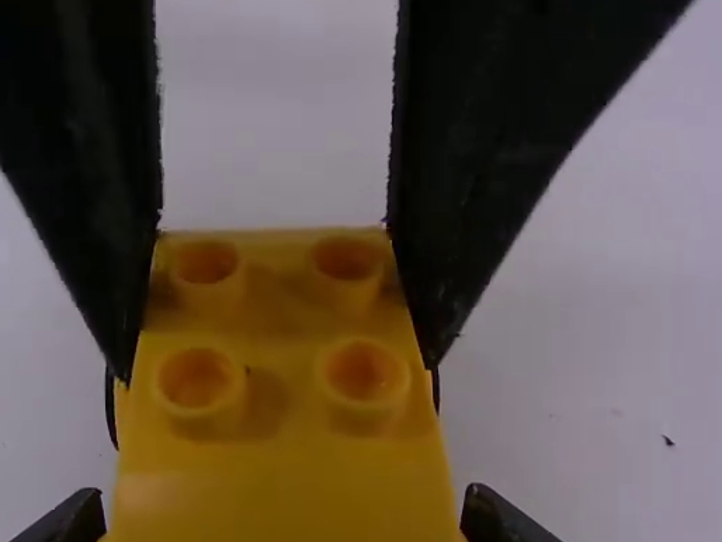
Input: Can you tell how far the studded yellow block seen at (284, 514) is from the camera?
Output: 5.6 cm.
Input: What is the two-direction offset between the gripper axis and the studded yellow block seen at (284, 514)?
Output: 0.0 cm left; 3.0 cm up.
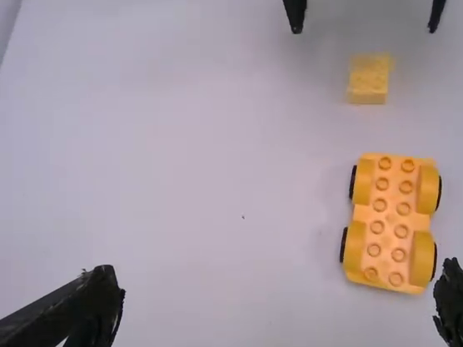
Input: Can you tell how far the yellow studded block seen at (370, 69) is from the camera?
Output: 27.2 cm.
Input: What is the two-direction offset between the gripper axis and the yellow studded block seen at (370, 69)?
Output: 8.1 cm right; 2.7 cm up.
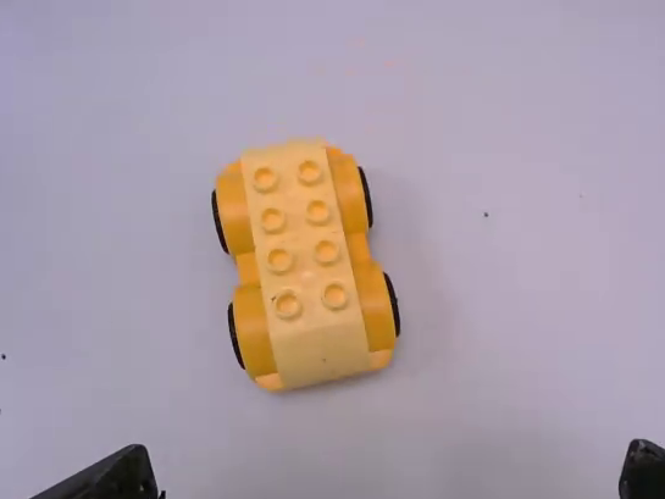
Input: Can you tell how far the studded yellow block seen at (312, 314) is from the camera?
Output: 15.7 cm.
